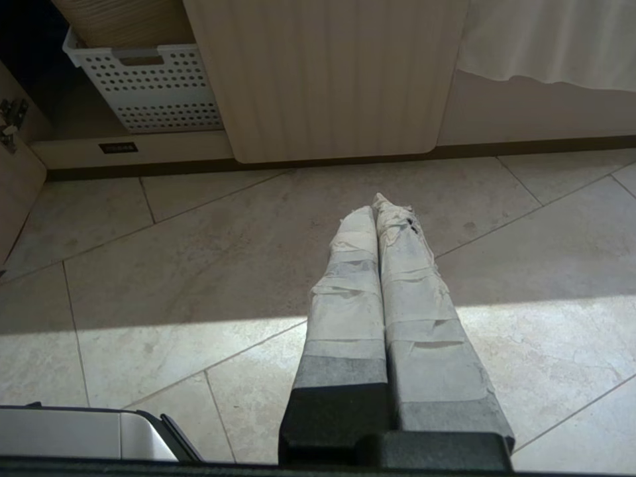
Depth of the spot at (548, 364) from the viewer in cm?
Roughly 68.2 cm

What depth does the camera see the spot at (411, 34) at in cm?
Roughly 65.8 cm

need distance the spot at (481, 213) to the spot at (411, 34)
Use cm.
Roughly 37.7 cm

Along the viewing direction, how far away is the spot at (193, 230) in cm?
Roughly 88.1 cm

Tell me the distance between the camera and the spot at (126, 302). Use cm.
Roughly 80.6 cm

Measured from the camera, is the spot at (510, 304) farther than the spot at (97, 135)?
No

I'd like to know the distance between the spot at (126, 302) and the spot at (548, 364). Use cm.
Roughly 74.6 cm

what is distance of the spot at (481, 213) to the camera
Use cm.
Roughly 85.0 cm

